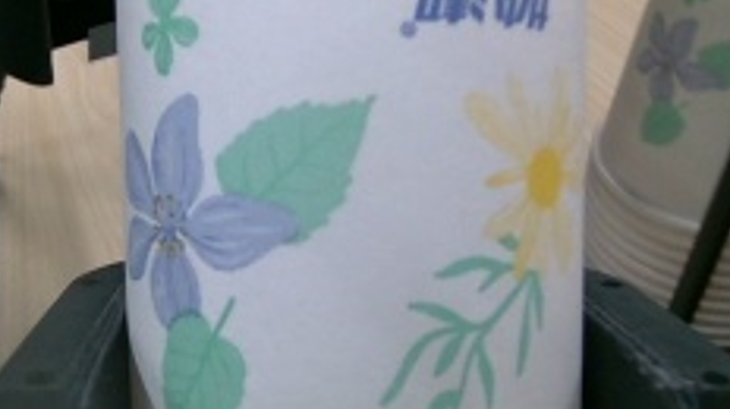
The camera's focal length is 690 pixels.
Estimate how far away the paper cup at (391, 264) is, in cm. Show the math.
Physical size ≈ 4.3 cm
Edges: (129, 268), (579, 262)
Size in the image = √((579 − 129)² + (268 − 262)²) = 450 px
Depth = focal length × physical size / size in the image = 690 × 4.3 / 450 = 6.6 cm
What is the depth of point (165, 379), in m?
0.066
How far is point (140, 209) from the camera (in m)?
0.065
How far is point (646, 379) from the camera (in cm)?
6.7
